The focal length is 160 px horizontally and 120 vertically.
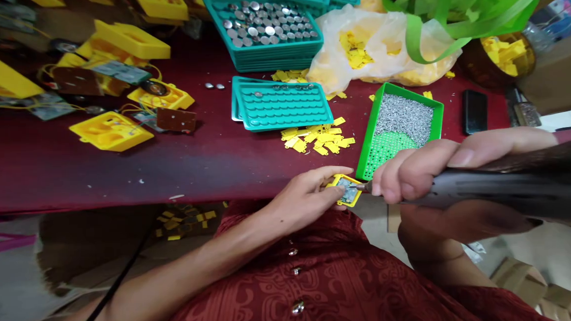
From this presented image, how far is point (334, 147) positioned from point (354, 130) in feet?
0.20

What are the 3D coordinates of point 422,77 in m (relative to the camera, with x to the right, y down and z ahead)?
(0.278, -0.231, 0.262)

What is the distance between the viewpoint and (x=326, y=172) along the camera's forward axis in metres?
0.19

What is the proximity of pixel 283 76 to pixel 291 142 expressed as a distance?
0.495ft

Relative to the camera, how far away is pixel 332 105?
278mm

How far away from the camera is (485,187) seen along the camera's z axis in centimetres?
4.9

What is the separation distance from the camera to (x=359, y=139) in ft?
0.88

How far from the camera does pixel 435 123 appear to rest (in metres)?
0.26

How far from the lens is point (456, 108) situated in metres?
0.29

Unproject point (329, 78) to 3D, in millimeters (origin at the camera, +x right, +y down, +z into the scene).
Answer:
(74, -182, 255)

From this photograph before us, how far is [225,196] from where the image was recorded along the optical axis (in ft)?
0.84

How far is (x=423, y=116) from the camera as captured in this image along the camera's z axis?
0.26 meters

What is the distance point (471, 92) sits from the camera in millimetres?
279

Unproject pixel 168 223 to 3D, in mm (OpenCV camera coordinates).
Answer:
(-535, 402, 951)

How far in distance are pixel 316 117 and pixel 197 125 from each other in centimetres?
17.1
